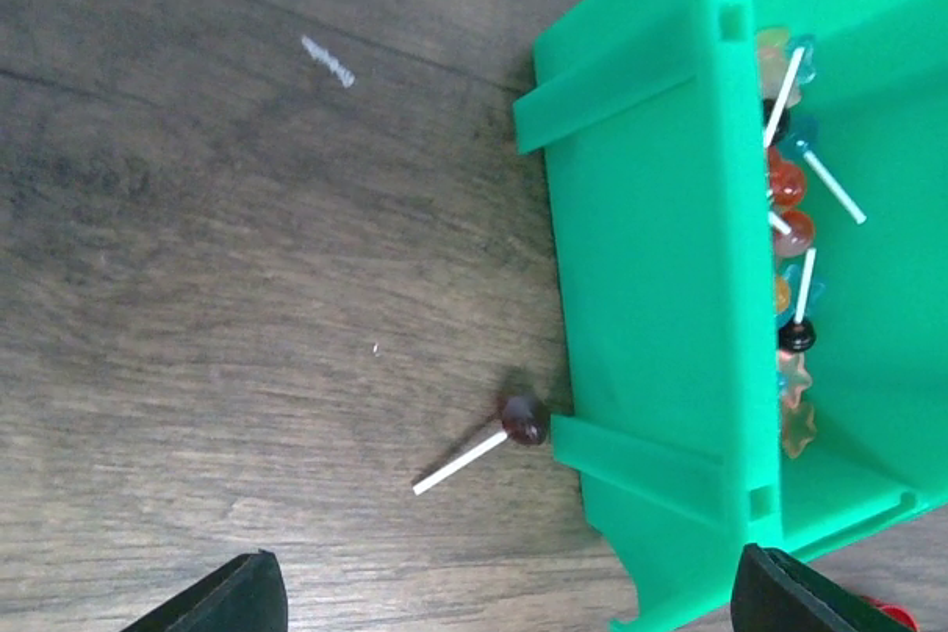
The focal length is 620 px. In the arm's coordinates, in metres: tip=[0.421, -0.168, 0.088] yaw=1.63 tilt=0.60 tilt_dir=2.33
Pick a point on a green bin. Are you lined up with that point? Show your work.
Green bin: pixel (657, 296)
Going straight down, the gripper lands at: (375, 477)
Error right in the image: about 0.050 m
Error up in the image: about 0.047 m
Image right, in the arm's axes = (cos(yaw), sin(yaw)) = (cos(1.63), sin(1.63)) = (-0.059, 0.998)
Image up, in the arm's axes = (-sin(yaw), cos(yaw)) = (-0.998, -0.059)
Move = error right * image right + error up * image up = 0.050 * (-0.059, 0.998) + 0.047 * (-0.998, -0.059) = (-0.050, 0.047) m
Target = tip + move = (0.421, -0.168) + (-0.050, 0.047) = (0.371, -0.121) m
Length of the move = sqrt((-0.050)^2 + 0.047^2) = 0.069 m
Lined up (within 0.02 m)? 0.069 >= 0.02, so no
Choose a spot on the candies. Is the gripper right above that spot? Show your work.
Candies: pixel (795, 222)
Going straight down, the gripper lands at: (375, 477)
Error right in the image: about 0.139 m
Error up in the image: about 0.074 m
Image right, in the arm's axes = (cos(yaw), sin(yaw)) = (cos(1.63), sin(1.63)) = (-0.059, 0.998)
Image up, in the arm's axes = (-sin(yaw), cos(yaw)) = (-0.998, -0.059)
Move = error right * image right + error up * image up = 0.139 * (-0.059, 0.998) + 0.074 * (-0.998, -0.059) = (-0.082, 0.134) m
Target = tip + move = (0.421, -0.168) + (-0.082, 0.134) = (0.339, -0.034) m
Length of the move = sqrt((-0.082)^2 + 0.134^2) = 0.157 m
Lined up (within 0.02 m)? 0.157 >= 0.02, so no
